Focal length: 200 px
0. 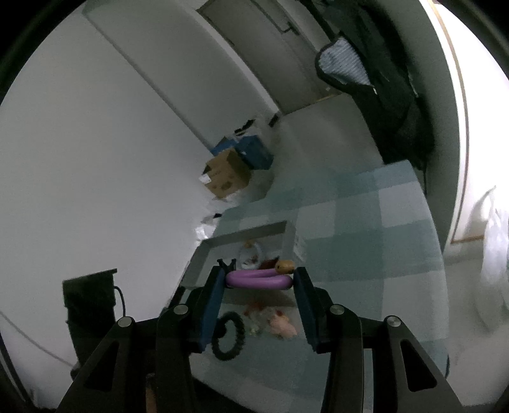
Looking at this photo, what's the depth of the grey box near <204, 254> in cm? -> 33.7
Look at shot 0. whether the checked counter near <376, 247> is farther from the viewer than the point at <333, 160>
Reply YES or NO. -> NO
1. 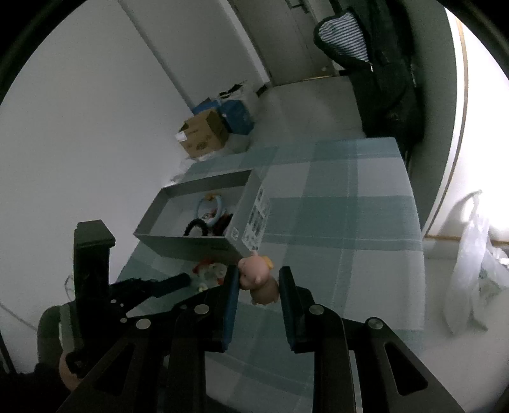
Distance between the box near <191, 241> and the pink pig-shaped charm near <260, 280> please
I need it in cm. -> 10.9
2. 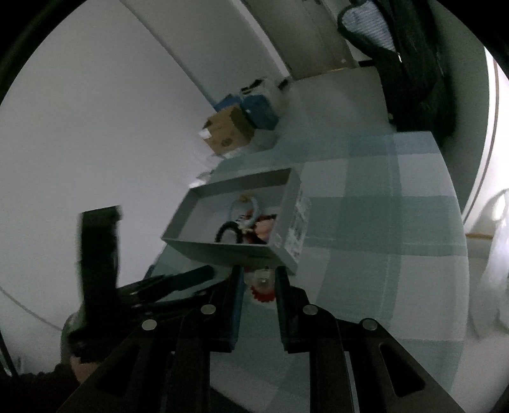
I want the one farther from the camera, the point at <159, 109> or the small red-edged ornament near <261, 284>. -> point at <159, 109>
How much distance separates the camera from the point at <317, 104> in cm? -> 130.1
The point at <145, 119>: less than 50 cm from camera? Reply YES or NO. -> NO
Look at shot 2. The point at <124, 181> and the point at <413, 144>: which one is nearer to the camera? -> point at <413, 144>
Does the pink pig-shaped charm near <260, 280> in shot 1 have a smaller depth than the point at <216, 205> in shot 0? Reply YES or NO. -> YES
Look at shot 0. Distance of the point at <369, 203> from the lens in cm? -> 25.4
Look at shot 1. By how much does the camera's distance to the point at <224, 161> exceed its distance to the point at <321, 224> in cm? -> 18.1
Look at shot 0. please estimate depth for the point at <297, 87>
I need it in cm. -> 199.3
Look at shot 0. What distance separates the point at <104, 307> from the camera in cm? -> 13.5
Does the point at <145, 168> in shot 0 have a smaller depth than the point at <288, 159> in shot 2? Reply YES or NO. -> NO
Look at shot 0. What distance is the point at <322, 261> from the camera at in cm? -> 24.5
